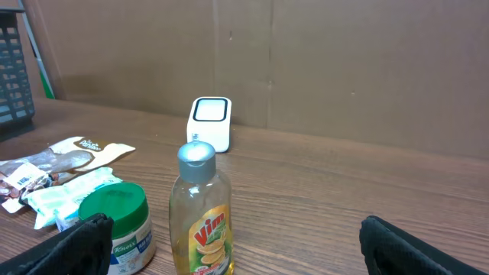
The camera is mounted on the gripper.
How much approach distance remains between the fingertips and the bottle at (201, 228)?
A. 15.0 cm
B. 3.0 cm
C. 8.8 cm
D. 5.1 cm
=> C. 8.8 cm
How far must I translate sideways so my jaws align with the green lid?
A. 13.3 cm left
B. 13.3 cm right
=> A. 13.3 cm left
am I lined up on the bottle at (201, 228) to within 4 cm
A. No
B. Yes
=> A. No
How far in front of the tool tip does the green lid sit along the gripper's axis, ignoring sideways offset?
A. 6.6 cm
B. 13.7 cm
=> B. 13.7 cm
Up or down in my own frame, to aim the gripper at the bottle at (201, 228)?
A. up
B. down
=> B. down
